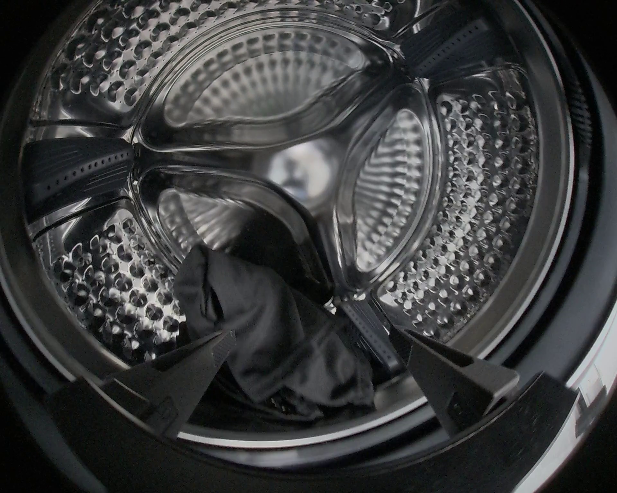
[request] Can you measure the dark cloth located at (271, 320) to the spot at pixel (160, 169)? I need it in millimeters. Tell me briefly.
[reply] Roughly 239 mm in a straight line.
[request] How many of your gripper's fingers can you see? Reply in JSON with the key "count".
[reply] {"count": 2}
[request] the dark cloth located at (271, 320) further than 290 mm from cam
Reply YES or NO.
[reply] NO
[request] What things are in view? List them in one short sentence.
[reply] I can see a metal washing machine drum, a piece of black fabric inside it, and my two gripper fingers.
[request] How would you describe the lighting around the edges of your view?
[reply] Dim, with very dark corners.
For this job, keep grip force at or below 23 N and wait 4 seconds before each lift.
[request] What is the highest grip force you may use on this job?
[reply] The highest grip force I may use is 23 N.
